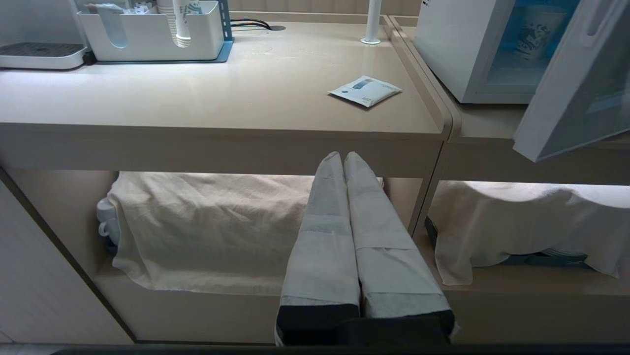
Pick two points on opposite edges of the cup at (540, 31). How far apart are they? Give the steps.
Physical span ≈ 6.4 cm
Edges: (523, 23), (552, 37)
Span in pixels = √((552 − 523)² + (37 − 23)²) = 32 px
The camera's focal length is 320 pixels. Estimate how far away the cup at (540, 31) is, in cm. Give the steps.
Depth = focal length × physical span / span in pixels = 320 × 6.4 / 32 = 64.0 cm
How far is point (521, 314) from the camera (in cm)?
95.8
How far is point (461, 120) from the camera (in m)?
0.58
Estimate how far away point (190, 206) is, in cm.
86.2
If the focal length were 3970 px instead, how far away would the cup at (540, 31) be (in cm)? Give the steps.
Depth = focal length × physical span / span in pixels = 3970 × 6.4 / 32 = 794.0 cm
